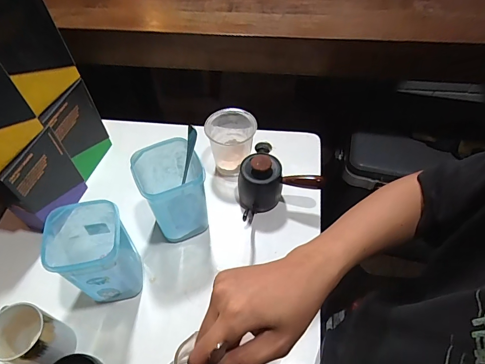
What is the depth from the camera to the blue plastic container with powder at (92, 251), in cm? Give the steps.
Edge pixels: (40, 257), (140, 257)
Real size across the view ~ 14.9 cm
Apparent size = 140 - 40 = 100 px
Focal length ~ 330 px
Depth = focal length * real size / apparent size = 330 * 14.9 / 100 = 49.2 cm
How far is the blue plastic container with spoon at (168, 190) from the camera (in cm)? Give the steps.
Edge pixels: (155, 143), (196, 235)
Real size across the view ~ 16.7 cm
Apparent size = sqrt((196 - 155)**2 + (235 - 143)**2) = 101 px
Depth = focal length * real size / apparent size = 330 * 16.7 / 101 = 54.6 cm
